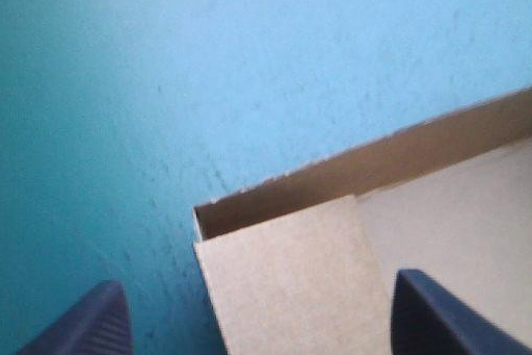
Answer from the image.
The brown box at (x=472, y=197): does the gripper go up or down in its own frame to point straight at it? It's down in the gripper's frame.
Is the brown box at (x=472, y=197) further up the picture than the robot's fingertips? Yes.
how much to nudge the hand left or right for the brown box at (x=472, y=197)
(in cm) From here, 14.3 cm right.
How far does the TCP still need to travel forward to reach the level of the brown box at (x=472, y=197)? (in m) 0.211 m more.
